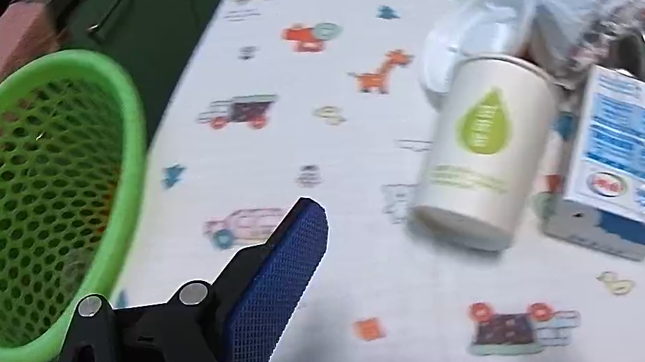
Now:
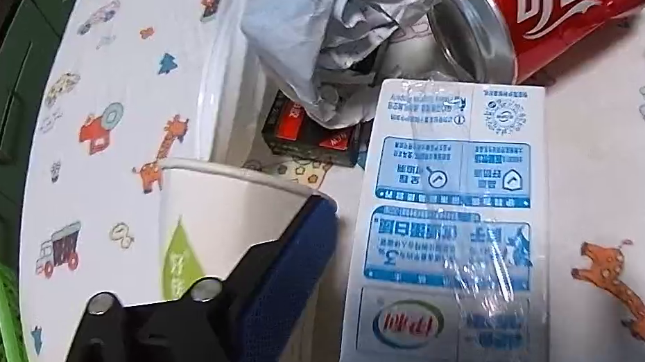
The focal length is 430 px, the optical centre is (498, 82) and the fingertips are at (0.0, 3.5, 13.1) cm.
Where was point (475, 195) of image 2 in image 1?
[643, 133]
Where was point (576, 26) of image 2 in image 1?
out of view
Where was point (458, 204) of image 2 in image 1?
[634, 135]
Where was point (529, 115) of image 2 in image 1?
out of view
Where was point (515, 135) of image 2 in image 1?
out of view
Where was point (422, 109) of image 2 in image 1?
[616, 85]
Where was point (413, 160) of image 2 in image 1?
[611, 108]
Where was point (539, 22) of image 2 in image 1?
out of view
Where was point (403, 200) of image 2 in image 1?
[606, 125]
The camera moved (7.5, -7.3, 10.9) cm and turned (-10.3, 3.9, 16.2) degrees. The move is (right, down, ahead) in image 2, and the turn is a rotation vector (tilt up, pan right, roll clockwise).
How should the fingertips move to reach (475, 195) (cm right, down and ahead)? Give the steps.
Same point in image 1: (643, 133)
Lens distortion: small
Without the rotation = (643, 133) rotated by (10.3, -3.9, -16.2) degrees = (609, 19)
Shift in y = 19 - 195 = -176 px
Pixels from centre = 19 - 82 = -63 px
Depth = (focal length · move down - pixels from centre · move ahead) / shift = (430 · (-7.3) - (-63) · 10.9) / (-176) = (-3139 - (-686.7)) / (-176) = -2452.3 / (-176) = 13.9 cm
Right of the camera ≈ -0.8 cm
Down from the camera ≈ 3.8 cm
From the fingertips = (right, down, depth) - fingertips = (-0.8, 3.8, 13.9) - (0.0, 3.5, 13.1) = (-0.8, 0.3, 0.8) cm
Between the fingers? maybe
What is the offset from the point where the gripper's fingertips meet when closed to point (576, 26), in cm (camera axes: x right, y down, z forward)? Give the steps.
Same point in image 1: out of view, so can't triangulate
Depth by eye ≈ 17.9 cm
Right of the camera = (x - centre x) · depth / focal length = (576 - 498) · 17.9 / 430 = 3.2 cm
Down from the camera = (y - centre y) · depth / focal length = (26 - 82) · 17.9 / 430 = -2.3 cm
From the fingertips = (right, down, depth) - fingertips = (3.2, -2.3, 17.9) - (0.0, 3.5, 13.1) = (3.2, -5.8, 4.8) cm
Between the fingers? no
